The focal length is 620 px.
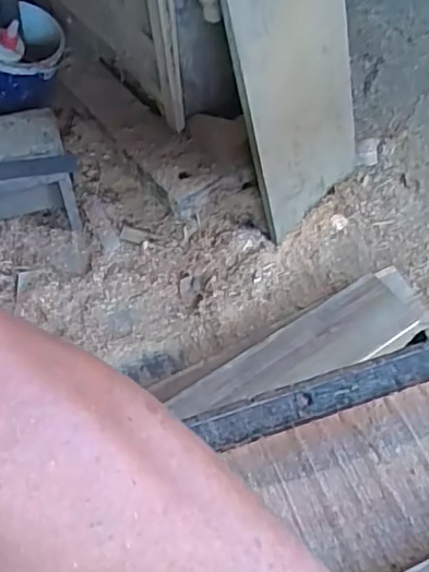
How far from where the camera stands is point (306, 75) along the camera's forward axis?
0.996m

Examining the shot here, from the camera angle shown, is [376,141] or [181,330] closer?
[181,330]

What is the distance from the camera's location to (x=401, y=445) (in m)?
0.474

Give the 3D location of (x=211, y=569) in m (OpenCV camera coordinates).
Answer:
(-0.001, 0.083, 0.188)

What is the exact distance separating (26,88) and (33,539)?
3.730 ft

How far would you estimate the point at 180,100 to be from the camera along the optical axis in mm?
995

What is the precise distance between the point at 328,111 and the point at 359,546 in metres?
0.795

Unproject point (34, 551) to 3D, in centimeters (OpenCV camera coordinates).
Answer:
(-4.6, 6.8, 16.2)

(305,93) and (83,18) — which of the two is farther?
(83,18)

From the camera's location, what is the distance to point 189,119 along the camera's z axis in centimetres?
112.1

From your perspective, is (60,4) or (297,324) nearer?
(297,324)

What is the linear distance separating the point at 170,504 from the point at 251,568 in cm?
4.2

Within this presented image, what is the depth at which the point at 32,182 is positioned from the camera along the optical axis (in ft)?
3.530

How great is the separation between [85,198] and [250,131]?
0.414 m

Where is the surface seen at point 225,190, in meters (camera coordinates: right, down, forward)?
(0.020, -0.175, 1.138)

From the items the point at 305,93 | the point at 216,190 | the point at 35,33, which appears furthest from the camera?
the point at 35,33

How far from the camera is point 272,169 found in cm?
101.6

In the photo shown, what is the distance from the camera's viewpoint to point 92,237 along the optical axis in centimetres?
118.9

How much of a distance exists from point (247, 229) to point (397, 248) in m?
0.287

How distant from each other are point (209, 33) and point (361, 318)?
1.742 feet

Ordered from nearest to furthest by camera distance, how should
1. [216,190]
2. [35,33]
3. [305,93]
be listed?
1. [305,93]
2. [216,190]
3. [35,33]

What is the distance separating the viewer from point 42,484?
0.509 ft

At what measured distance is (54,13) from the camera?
1.203 meters
